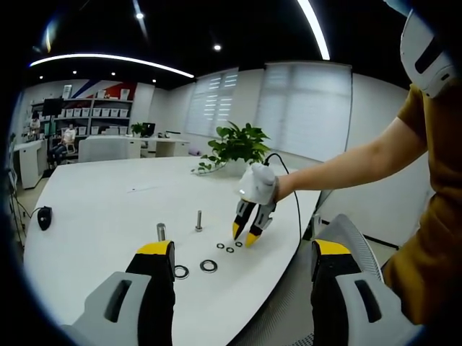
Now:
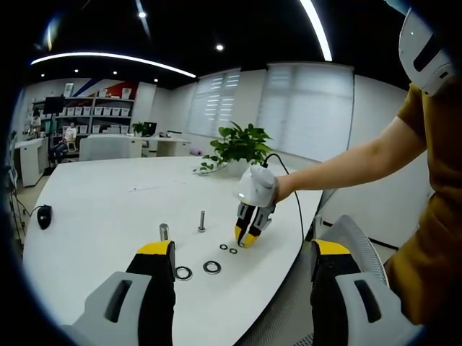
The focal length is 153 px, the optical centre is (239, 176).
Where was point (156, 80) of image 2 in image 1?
[154, 80]
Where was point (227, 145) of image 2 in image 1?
[224, 145]
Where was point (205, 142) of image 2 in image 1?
[203, 142]
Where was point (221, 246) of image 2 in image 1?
[218, 245]
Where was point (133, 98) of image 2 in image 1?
[132, 99]
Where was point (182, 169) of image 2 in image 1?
[180, 169]
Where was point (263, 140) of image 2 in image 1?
[261, 140]
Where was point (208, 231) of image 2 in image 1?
[206, 230]
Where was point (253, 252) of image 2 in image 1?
[252, 252]
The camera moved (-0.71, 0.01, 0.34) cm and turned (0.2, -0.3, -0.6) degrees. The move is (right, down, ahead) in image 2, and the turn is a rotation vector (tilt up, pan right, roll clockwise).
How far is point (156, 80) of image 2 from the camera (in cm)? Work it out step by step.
Match in image 1: (154, 80)
Lens distortion: too large to triangulate
Estimated depth ≈ 403.2 cm
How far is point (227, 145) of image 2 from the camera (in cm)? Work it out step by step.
Match in image 1: (224, 145)
Lens distortion: small
Without the rotation = (224, 145) rotated by (-0.2, 0.3, 0.6) degrees = (225, 145)
Shift in x = 225 - 227 = -2 px, too small to triangulate
Estimated depth ≈ 93.0 cm
